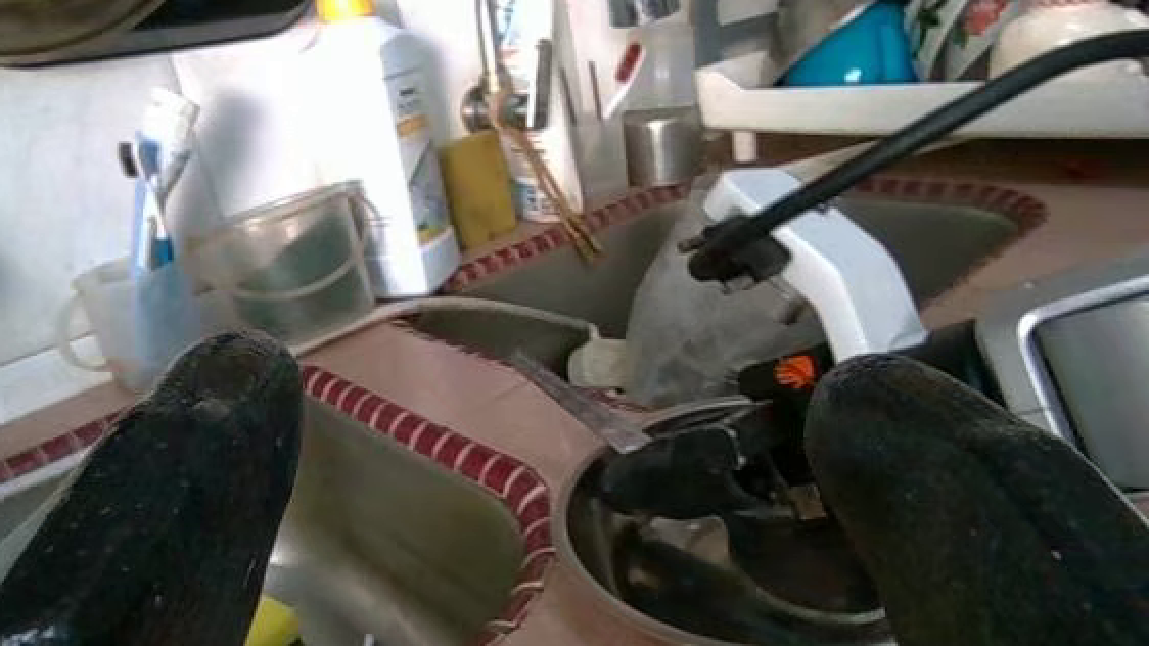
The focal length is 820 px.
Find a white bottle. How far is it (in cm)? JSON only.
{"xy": [375, 107], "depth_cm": 57.9}
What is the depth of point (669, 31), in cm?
81.0
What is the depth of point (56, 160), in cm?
54.2
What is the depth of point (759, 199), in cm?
23.9
